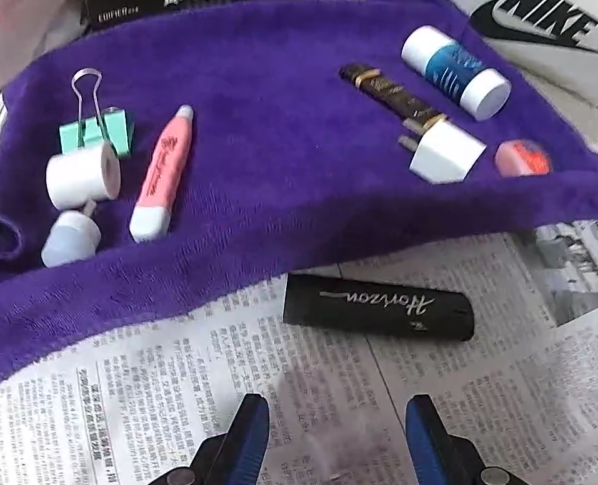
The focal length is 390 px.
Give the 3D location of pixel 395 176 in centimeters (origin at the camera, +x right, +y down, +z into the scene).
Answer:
(5.0, -3.6, 19.6)

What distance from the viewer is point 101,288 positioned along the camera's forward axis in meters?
0.128

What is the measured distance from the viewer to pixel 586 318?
16.1 cm

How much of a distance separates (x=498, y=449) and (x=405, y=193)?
11.2cm

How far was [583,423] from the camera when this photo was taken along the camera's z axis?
12.7cm

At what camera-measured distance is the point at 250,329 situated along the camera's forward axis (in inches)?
5.95

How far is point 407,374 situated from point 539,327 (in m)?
0.076

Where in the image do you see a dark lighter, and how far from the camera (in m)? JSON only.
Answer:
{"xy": [387, 92], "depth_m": 0.224}

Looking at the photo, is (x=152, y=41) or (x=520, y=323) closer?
(x=520, y=323)

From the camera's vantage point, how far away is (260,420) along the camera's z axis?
0.339 ft

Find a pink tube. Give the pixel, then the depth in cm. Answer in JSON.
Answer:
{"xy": [159, 167], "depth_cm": 17.5}

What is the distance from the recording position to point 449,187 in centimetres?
15.1

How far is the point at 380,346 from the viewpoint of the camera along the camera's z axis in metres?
0.150

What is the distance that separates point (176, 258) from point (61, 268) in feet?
0.146

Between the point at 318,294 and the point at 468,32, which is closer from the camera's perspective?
the point at 318,294

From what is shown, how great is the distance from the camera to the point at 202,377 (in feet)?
0.457

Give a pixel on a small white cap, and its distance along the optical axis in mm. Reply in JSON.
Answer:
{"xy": [71, 242], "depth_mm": 141}

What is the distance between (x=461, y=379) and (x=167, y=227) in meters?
0.144

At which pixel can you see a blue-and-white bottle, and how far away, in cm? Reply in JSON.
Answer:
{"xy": [456, 67], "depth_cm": 22.1}

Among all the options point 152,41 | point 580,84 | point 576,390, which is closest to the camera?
point 576,390

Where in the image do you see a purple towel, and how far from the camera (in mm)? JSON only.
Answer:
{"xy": [269, 136], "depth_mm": 207}

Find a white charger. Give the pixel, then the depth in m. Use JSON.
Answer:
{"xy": [447, 155], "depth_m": 0.175}

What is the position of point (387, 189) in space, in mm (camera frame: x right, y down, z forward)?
(34, -21, 147)
